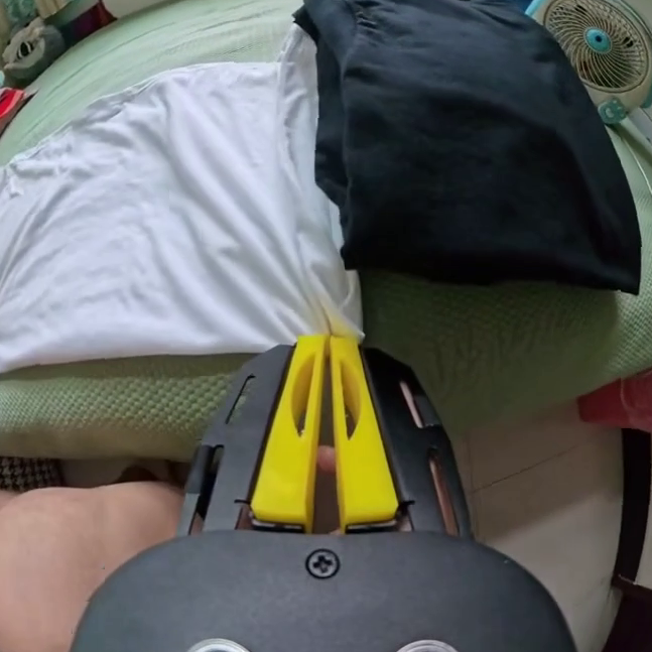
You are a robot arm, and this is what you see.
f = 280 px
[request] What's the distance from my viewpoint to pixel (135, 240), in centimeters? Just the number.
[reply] 20
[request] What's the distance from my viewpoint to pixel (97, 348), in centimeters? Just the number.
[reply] 17
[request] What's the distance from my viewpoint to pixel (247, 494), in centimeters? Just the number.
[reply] 6
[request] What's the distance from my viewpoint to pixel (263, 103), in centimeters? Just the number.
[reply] 24
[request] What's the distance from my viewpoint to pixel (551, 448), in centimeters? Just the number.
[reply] 56
